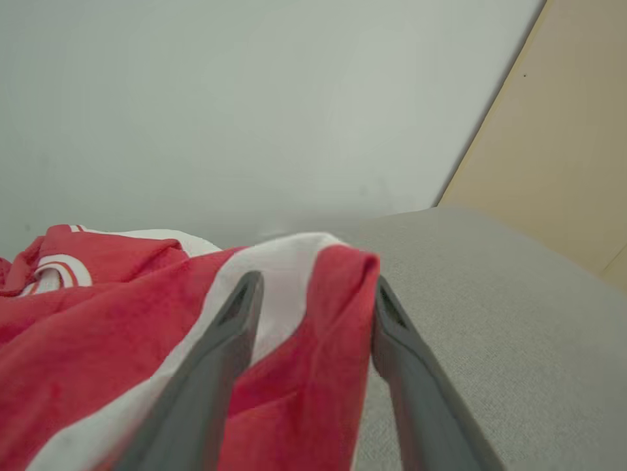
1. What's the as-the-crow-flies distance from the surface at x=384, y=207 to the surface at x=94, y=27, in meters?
roughly 0.80 meters
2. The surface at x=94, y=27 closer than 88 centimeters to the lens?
yes
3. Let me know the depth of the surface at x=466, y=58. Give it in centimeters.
roughly 77 centimeters
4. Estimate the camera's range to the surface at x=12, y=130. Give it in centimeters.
roughly 37 centimeters
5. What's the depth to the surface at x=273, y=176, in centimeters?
roughly 65 centimeters
